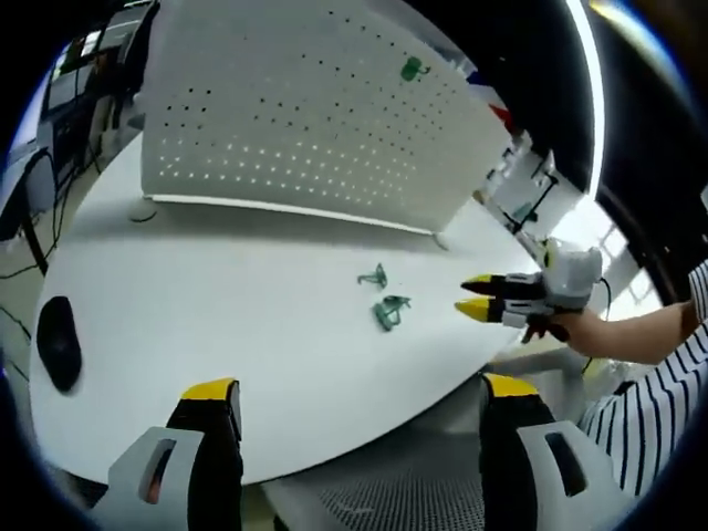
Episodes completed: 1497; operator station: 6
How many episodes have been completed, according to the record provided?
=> The record states that 1497 episodes have been completed.
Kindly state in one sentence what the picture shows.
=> The picture shows a white table with a perforated board and small green objects on it, while a person at the right holds a gripper with yellow tips.
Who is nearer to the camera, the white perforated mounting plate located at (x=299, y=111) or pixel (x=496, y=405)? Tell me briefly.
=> Looks like pixel (x=496, y=405).
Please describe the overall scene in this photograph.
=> A white table with a rounded edge holds an upright perforated white board, two small green objects and a black object that resembles a computer mouse. A person in a striped sleeve holds a white and black gripper with yellow tips at the right, while two similar yellow-tipped fingers appear at the bottom. The background shows an indoor room with bright lighting and assorted equipment.
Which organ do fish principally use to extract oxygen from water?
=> The gills.
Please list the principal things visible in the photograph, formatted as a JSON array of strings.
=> ["white table", "white perforated board", "small green objects", "black mouse-like object", "hand-held gripper with yellow tips", "gripper fingers at the bottom edge", "person's arm with a striped sleeve", "bright strip light"]
